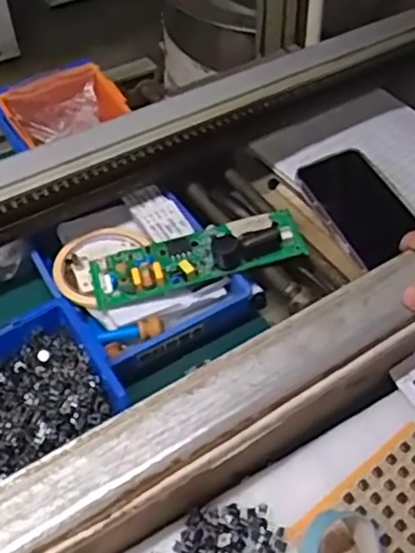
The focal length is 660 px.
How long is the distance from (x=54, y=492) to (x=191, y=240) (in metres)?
0.29

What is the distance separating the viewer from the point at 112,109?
71.7cm

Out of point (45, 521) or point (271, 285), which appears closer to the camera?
point (45, 521)

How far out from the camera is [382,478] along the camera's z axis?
45.0 cm

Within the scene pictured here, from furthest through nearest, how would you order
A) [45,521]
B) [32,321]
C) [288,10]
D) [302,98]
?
[288,10] > [302,98] > [32,321] > [45,521]

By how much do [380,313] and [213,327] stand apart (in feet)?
0.57

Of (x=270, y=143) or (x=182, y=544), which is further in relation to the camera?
(x=270, y=143)

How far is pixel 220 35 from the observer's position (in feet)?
3.74

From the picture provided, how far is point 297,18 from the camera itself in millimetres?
955

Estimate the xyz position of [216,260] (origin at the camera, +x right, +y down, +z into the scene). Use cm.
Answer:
(0.8, -1.5, 59.4)

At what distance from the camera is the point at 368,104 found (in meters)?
0.81

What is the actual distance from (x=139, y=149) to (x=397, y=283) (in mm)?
274

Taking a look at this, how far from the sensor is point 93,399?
1.673 ft

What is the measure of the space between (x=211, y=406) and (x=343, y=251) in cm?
27.3

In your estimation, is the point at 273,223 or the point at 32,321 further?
the point at 273,223

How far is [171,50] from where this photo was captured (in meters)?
1.28

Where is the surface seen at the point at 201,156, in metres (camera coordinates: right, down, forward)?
(-0.006, -0.122, 0.668)

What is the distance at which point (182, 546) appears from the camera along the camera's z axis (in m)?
0.42

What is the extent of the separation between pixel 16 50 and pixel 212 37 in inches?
53.18

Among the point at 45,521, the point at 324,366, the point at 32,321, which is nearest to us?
the point at 45,521

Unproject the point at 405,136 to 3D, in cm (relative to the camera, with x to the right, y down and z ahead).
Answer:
(23.6, -16.7, 76.9)

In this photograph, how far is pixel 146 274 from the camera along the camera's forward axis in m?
0.59

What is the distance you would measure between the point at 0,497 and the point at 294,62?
0.50 meters
